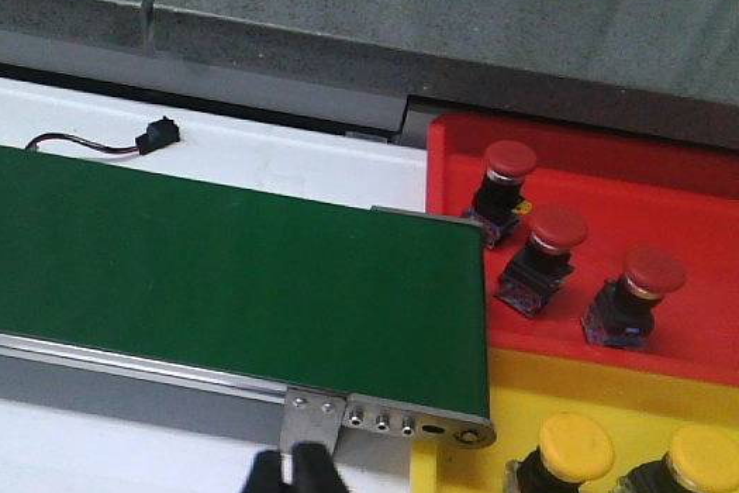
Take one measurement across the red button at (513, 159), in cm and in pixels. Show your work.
Actual span ≈ 3.5 cm
Opposite edges: (486, 152), (535, 165)
Apparent span = √((535 - 486)² + (165 - 152)²) = 51 px
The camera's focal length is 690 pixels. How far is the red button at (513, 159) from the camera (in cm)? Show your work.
Distance from the camera = focal length × actual span / apparent span = 690 × 3.5 / 51 = 47.4 cm
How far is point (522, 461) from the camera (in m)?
0.40
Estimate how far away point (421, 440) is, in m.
0.40
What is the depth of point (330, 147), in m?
0.62
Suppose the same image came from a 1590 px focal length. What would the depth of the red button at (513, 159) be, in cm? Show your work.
Distance from the camera = focal length × actual span / apparent span = 1590 × 3.5 / 51 = 109.1 cm
